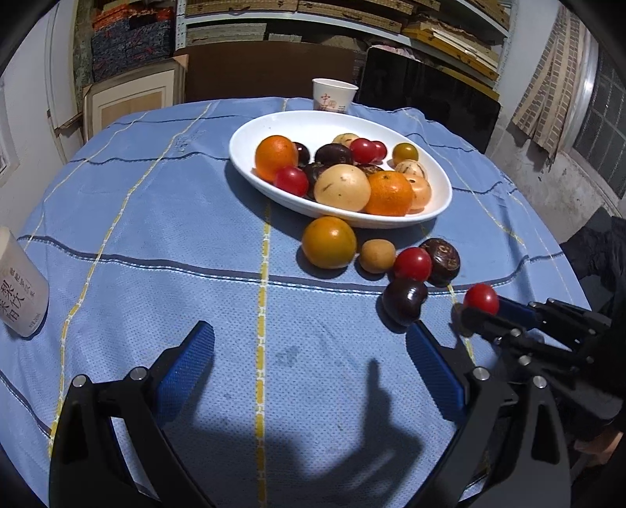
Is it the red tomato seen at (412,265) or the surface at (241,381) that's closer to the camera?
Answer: The surface at (241,381)
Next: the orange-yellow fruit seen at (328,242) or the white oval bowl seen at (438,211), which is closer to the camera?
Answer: The orange-yellow fruit
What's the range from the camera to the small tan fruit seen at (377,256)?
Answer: Around 16.6 cm
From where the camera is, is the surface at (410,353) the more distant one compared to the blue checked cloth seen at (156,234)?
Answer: No
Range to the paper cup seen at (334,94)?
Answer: Around 30.3 cm
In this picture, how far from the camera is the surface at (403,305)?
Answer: Around 14.0 cm
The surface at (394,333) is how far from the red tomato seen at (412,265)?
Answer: Around 5.0 cm
